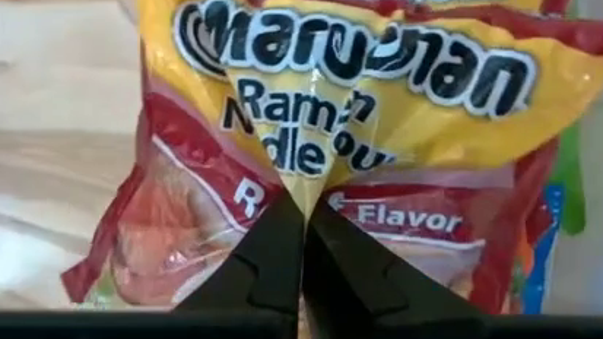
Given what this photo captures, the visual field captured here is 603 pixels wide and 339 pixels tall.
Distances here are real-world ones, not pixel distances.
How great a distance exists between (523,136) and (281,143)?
63 millimetres

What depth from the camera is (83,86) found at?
32.0 cm

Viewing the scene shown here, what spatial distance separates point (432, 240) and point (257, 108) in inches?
2.30

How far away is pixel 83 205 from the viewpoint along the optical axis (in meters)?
0.352

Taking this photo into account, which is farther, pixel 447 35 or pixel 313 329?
pixel 447 35

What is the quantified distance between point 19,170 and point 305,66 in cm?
34.9

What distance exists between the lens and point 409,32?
0.116 metres

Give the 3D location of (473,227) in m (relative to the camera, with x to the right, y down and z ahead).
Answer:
(0.046, 0.015, 0.134)

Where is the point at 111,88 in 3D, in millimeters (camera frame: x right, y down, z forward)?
(-130, -55, 311)

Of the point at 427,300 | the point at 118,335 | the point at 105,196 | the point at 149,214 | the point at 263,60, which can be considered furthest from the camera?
the point at 105,196

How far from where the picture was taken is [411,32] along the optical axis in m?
0.116

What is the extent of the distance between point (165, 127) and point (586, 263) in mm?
203

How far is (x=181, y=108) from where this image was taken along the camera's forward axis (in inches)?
5.29

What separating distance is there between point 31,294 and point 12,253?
40 millimetres

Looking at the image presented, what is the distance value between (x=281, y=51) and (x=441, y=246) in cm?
6.7

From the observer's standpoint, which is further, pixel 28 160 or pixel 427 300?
pixel 28 160

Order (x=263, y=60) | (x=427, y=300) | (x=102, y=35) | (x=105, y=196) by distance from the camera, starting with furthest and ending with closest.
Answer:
1. (x=105, y=196)
2. (x=102, y=35)
3. (x=263, y=60)
4. (x=427, y=300)

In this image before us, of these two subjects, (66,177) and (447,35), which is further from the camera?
(66,177)

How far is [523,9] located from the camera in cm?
13.8

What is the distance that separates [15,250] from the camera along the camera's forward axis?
0.403m

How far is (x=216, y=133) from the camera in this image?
0.429ft

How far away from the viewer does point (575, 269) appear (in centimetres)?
23.7

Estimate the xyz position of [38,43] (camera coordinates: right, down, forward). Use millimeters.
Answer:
(-193, -92, 325)
